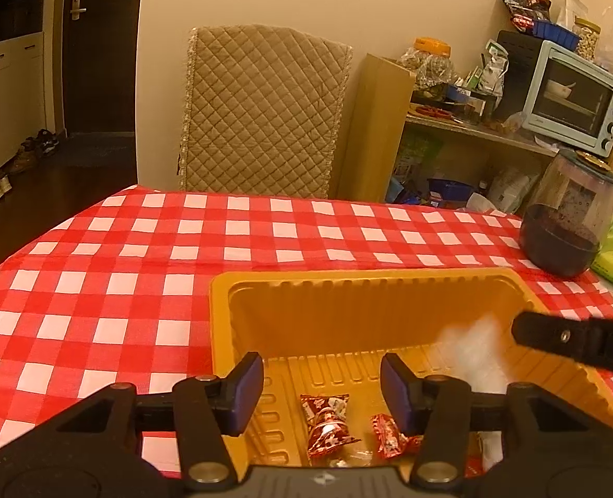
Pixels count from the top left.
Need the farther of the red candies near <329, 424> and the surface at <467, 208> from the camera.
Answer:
Probably the surface at <467, 208>.
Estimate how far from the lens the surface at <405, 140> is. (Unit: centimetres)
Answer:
Depth: 130.3 cm.
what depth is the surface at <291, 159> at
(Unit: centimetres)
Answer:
It's roughly 107.6 cm from the lens.
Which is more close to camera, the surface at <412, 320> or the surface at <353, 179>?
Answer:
Looks like the surface at <412, 320>.
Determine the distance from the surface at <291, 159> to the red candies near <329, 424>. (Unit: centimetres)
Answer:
The distance is about 91.9 cm.
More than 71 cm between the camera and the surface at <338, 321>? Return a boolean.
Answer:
false
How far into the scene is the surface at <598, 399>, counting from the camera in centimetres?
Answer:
The depth is 21.5 cm.
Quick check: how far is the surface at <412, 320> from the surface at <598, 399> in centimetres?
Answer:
About 17.3 cm apart.
